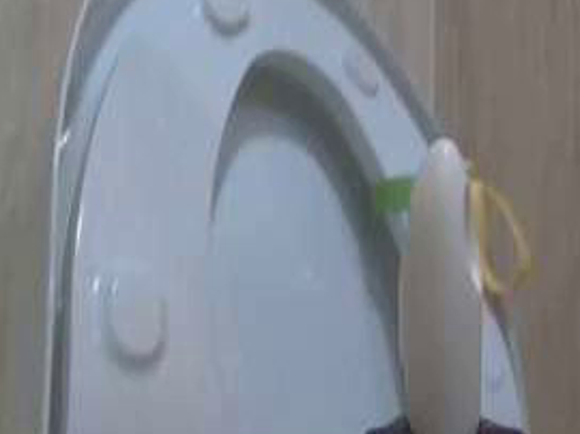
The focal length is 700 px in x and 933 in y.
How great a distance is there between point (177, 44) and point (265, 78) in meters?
0.089

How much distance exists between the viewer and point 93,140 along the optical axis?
423 millimetres

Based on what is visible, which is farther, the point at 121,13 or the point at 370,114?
the point at 370,114

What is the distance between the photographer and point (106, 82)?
1.473ft

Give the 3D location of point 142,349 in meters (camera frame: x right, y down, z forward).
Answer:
(-0.076, 0.053, 0.390)

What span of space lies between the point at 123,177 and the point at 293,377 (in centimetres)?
16.9

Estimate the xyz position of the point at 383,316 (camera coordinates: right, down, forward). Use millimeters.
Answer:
(77, 62, 568)

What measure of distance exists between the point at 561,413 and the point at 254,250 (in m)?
0.509

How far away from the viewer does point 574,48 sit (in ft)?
2.967

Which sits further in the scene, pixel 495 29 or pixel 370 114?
pixel 495 29

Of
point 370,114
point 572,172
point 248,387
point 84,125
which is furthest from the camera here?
point 572,172

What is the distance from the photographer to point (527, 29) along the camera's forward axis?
97.3 centimetres

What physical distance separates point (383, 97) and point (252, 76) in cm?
12.0

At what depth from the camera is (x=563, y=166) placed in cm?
89.0

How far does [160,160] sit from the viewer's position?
0.448 m

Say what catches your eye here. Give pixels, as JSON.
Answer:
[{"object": "handle", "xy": [441, 331]}]

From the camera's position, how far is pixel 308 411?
51.7cm

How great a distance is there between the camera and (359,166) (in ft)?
1.906
